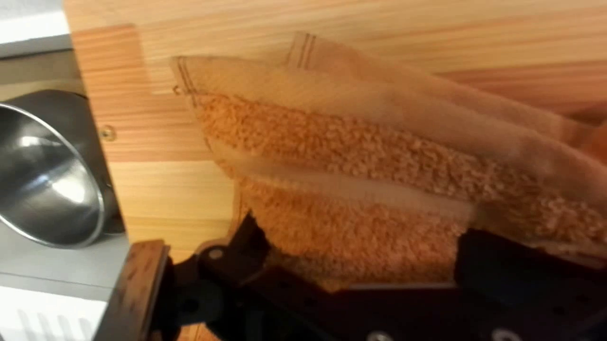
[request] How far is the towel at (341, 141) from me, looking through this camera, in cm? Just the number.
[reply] 12
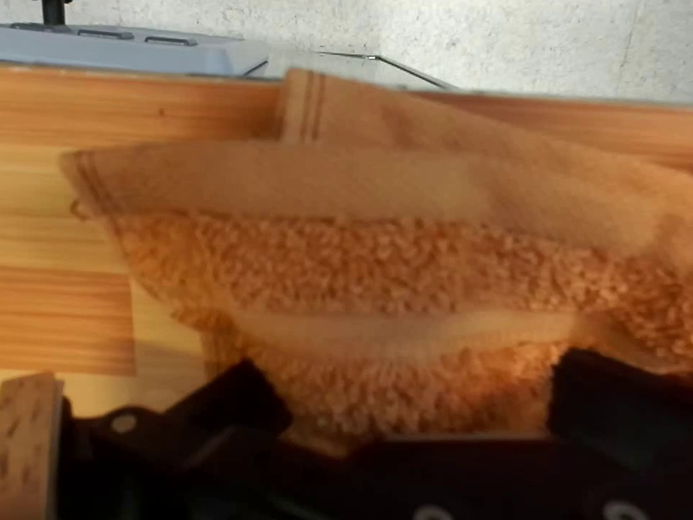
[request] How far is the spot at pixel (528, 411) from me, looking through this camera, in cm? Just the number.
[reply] 12
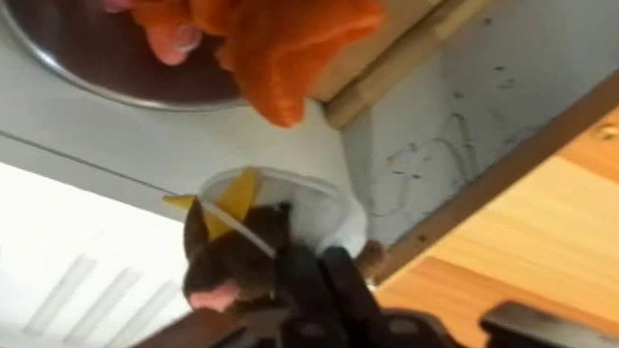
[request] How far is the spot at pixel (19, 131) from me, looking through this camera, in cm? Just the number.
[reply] 24
